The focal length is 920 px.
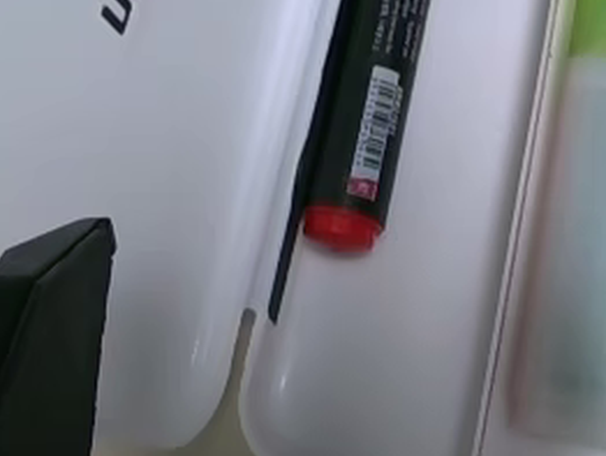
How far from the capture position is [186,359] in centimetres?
18.3

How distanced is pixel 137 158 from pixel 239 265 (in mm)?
32

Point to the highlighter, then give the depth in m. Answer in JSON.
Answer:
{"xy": [602, 181], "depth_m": 0.187}

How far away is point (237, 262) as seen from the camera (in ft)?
0.628

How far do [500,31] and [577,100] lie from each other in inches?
1.08

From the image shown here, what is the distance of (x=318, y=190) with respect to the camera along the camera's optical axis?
0.629 ft

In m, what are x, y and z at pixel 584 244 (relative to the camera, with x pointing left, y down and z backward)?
(-0.057, 0.003, -0.186)

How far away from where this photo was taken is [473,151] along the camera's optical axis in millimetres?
199

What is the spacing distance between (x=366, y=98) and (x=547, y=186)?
0.042m

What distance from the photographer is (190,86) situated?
18.5 centimetres

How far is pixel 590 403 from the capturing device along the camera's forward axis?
0.178 m

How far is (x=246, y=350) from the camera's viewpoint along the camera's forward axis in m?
0.194

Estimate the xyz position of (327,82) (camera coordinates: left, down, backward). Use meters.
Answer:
(-0.005, -0.032, -0.200)

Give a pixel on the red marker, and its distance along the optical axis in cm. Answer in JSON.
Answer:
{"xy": [375, 12], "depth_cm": 20.0}

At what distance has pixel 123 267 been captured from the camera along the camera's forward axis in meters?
0.173

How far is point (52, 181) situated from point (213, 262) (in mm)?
41
